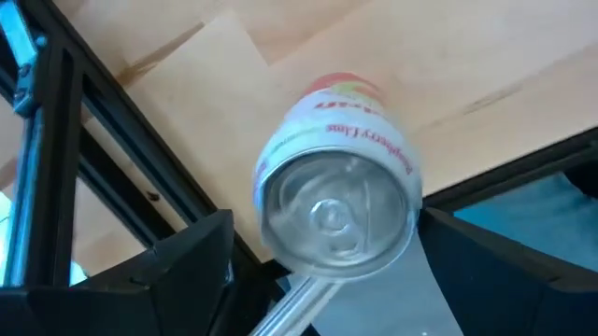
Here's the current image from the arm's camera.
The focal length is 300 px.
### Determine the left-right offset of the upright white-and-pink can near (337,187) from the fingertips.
right by 0.002 m

